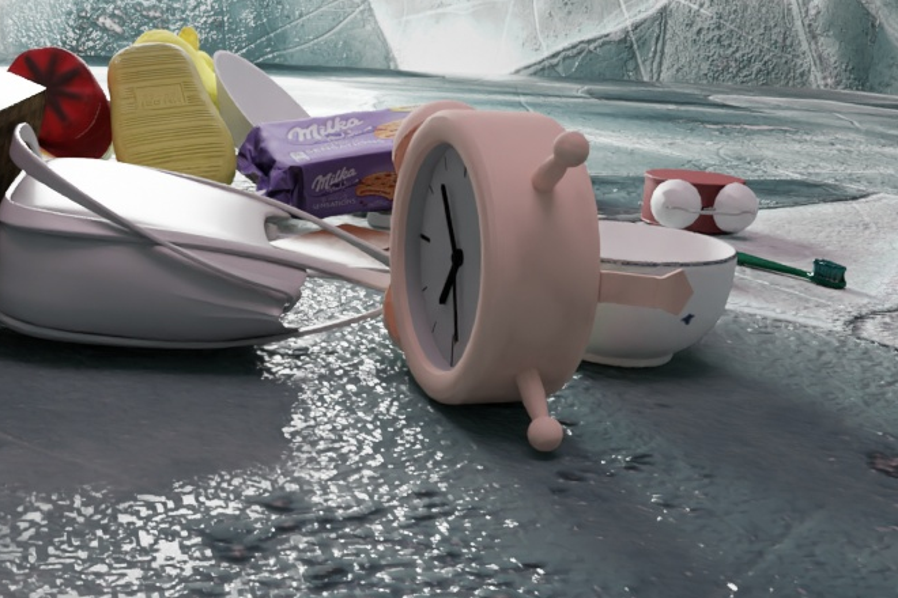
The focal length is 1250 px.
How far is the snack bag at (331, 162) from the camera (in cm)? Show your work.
Edges: (239, 170), (395, 161)
True size: about 12.3 cm
Size in pixels = sqrt((395 - 239)^2 + (170 - 161)^2) = 156 px
Distance from the camera = focal length * true size / size in pixels = 1250 * 12.3 / 156 = 98.6 cm
